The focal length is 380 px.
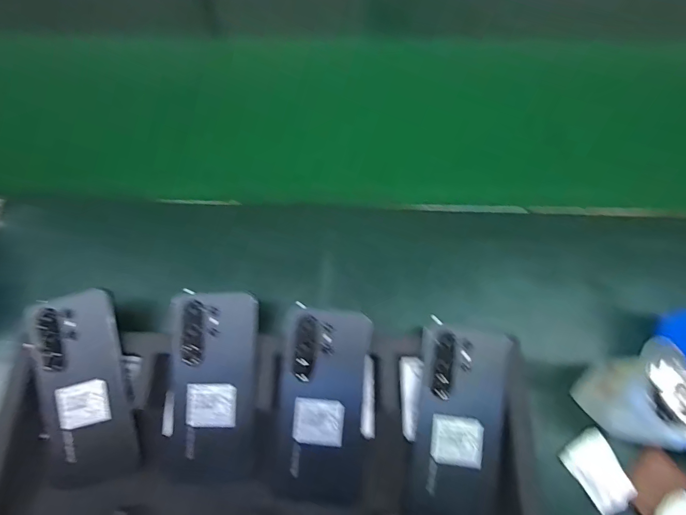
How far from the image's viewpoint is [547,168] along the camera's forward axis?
0.637m

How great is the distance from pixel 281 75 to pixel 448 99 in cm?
30.8

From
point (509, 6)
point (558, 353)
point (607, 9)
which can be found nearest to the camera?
point (558, 353)

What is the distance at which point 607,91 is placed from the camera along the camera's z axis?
0.576 m

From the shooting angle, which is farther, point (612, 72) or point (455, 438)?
point (612, 72)

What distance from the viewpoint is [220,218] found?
69.7 cm

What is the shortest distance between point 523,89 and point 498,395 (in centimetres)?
54.3

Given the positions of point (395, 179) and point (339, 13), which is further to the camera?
point (395, 179)

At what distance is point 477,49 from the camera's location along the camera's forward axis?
0.667 metres

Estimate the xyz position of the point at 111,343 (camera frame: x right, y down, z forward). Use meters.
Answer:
(-0.219, 0.082, 0.352)

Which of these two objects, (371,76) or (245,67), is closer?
(245,67)

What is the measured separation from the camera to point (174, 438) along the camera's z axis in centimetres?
34.3

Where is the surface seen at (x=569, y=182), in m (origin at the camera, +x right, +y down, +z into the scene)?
(0.368, -0.120, 0.615)

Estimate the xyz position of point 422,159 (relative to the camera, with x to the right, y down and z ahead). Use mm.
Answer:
(157, -192, 745)

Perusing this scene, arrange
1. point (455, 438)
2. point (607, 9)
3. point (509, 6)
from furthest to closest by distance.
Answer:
point (509, 6), point (607, 9), point (455, 438)

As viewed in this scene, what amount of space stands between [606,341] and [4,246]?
2.206ft

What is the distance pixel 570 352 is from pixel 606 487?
0.121 meters

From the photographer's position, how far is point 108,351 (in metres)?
0.350

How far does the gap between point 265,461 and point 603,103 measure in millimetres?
672

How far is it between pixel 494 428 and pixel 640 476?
0.509 ft

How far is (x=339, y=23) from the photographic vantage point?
66.1 centimetres

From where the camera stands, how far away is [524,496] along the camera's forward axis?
31.4cm

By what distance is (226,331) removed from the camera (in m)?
0.353
